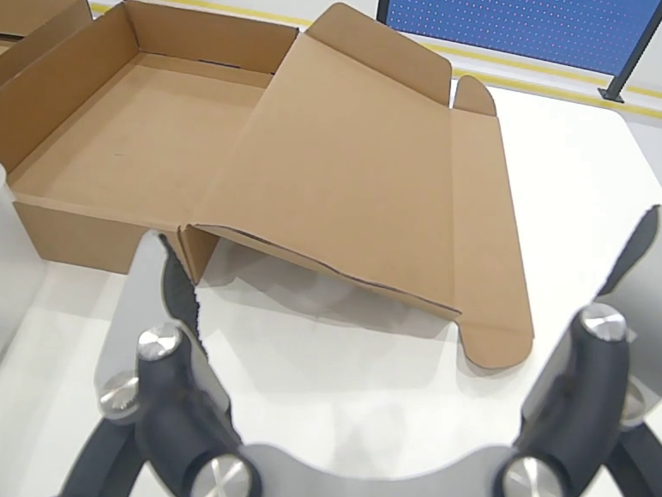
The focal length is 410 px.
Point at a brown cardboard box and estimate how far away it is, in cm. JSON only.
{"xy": [159, 118], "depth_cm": 42.9}
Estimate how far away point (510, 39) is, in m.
2.402
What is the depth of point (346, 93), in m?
0.432
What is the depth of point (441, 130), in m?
0.480
